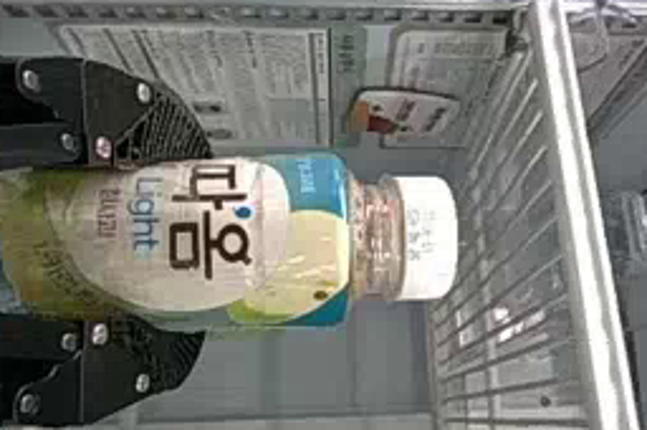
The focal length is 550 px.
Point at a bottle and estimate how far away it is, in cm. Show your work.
Pixel: (226, 244)
Opposite edges: (188, 164), (194, 330)
Apparent size = sqrt((194 - 188)**2 + (330 - 164)**2) = 166 px
True size ~ 4.7 cm
Distance = focal length * true size / apparent size = 550 * 4.7 / 166 = 15.6 cm
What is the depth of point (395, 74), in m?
0.33
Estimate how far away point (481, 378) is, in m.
0.40
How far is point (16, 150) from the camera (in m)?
0.12
